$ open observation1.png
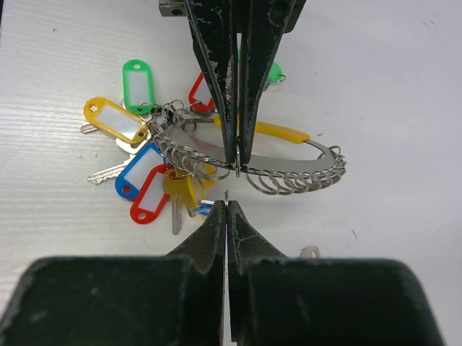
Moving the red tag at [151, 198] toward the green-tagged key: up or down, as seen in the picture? up
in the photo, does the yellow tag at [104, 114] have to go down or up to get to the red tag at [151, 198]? down
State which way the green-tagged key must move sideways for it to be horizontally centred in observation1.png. right
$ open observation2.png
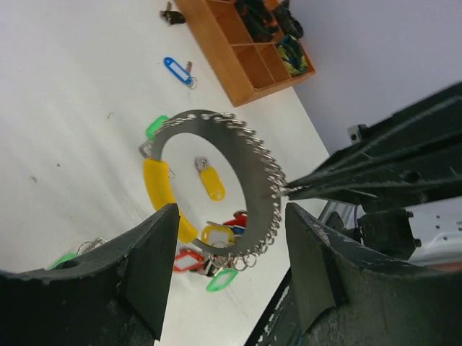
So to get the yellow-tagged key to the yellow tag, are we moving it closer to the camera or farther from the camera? closer
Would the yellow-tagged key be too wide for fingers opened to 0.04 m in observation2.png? nope
